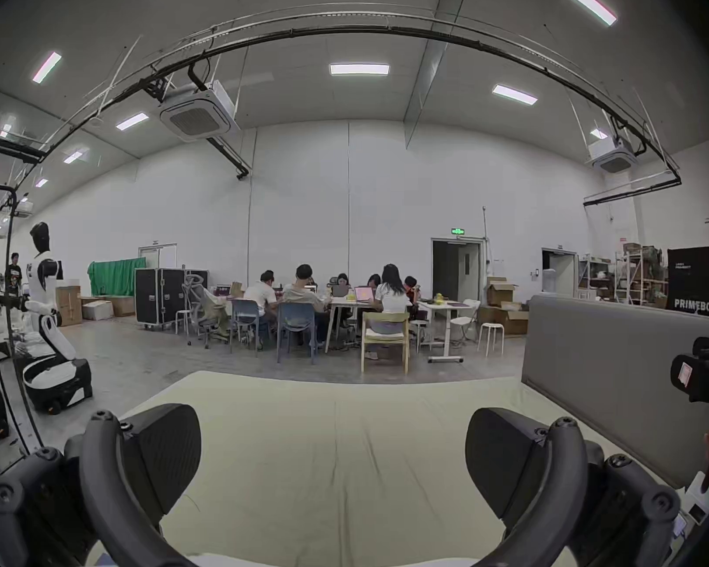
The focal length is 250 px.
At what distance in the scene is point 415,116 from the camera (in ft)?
15.736

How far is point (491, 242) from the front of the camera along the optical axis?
20.266 ft

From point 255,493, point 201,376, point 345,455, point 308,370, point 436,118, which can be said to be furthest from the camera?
point 436,118

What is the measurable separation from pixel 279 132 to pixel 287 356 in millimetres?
6084

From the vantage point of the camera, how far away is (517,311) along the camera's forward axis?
4.781 meters

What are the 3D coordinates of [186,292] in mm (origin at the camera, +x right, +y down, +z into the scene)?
(-2621, 126, 3307)

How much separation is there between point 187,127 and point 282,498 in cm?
423.4

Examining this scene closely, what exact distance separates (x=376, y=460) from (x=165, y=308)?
5272 millimetres

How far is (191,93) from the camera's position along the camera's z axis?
6.890ft

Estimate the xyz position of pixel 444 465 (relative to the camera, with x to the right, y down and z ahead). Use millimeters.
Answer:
(302, 576, 627)

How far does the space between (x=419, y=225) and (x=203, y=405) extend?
607.3 cm

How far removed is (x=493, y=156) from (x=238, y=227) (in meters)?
7.610

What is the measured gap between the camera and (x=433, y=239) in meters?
6.142

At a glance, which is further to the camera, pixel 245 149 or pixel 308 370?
pixel 245 149

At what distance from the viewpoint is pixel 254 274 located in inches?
238.84

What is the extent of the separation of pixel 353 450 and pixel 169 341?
166.03 inches

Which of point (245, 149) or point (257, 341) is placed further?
point (245, 149)

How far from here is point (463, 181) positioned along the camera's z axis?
20.106 ft

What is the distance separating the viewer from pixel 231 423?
818 mm

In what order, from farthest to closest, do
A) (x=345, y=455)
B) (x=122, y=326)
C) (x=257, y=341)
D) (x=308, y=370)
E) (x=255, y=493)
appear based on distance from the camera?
(x=122, y=326)
(x=257, y=341)
(x=308, y=370)
(x=345, y=455)
(x=255, y=493)

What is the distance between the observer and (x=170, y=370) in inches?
89.40

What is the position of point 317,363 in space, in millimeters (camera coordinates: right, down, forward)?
(-480, 1044, 3114)

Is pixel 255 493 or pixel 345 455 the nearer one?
pixel 255 493
